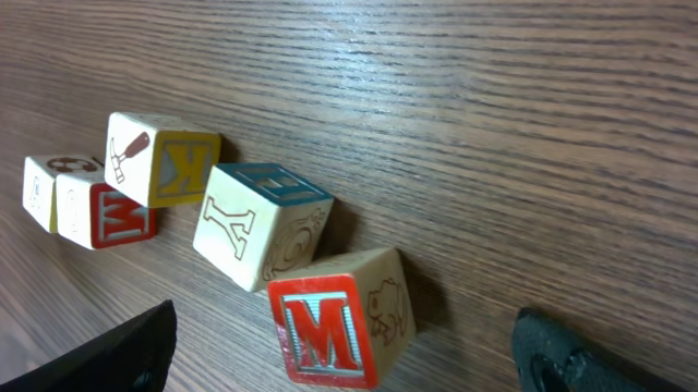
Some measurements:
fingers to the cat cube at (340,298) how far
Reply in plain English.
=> From the end effector fingertips to the cat cube at (340,298) it is 1.1 centimeters.
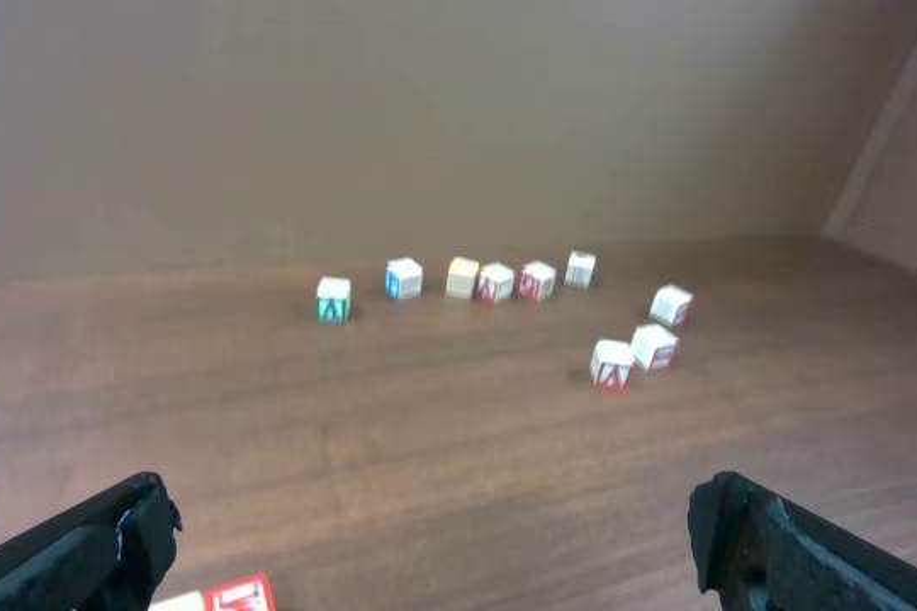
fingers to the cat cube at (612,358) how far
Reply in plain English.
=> From the end effector fingertips to the cat cube at (612,358) it is 41.6 centimeters.
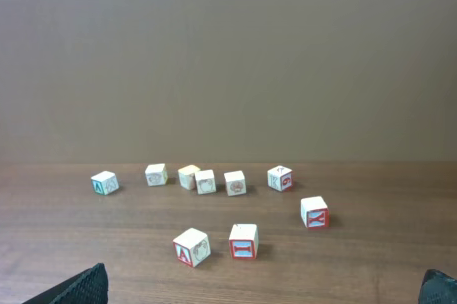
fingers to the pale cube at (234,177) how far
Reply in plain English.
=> From the end effector fingertips to the pale cube at (234,177) it is 42.5 centimeters.
